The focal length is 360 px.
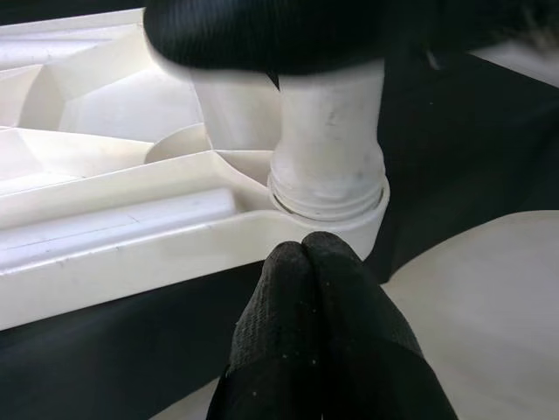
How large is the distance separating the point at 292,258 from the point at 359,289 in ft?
0.060

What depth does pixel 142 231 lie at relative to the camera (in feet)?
0.533

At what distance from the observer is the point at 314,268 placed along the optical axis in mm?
78

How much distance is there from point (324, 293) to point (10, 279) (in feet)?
0.494

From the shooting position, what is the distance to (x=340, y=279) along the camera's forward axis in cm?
7.1

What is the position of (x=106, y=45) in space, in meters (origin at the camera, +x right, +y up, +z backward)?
(-0.163, 0.149, -0.324)

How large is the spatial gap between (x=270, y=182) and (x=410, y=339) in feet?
0.425

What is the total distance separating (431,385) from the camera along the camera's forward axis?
57 millimetres

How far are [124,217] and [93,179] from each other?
0.95 inches

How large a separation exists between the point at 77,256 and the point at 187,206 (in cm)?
5.2

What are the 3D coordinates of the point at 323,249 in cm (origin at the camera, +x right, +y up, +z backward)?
(0.9, -0.9, -8.3)

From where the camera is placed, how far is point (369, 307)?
0.065 metres

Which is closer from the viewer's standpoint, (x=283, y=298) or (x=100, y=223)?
(x=283, y=298)

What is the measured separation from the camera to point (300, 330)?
0.203ft

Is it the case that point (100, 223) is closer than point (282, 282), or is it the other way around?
point (282, 282)

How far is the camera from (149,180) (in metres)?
0.177

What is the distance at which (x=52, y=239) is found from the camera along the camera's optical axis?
158 mm

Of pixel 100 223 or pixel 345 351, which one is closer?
pixel 345 351

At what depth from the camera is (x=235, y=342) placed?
0.067 meters

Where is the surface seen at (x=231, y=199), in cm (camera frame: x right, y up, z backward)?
(-2.6, 0.5, -17.8)
